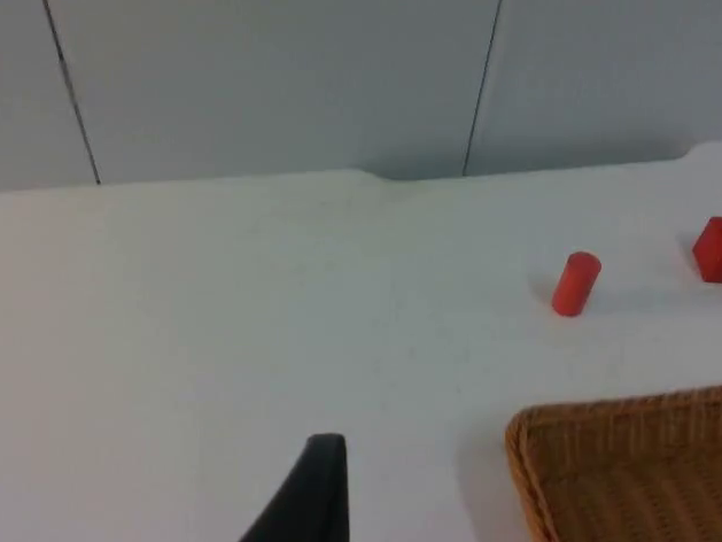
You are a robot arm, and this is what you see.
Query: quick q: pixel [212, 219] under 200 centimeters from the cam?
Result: Yes.
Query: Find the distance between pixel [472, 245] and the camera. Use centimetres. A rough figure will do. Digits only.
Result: 72
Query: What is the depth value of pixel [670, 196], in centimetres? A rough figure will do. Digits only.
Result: 80
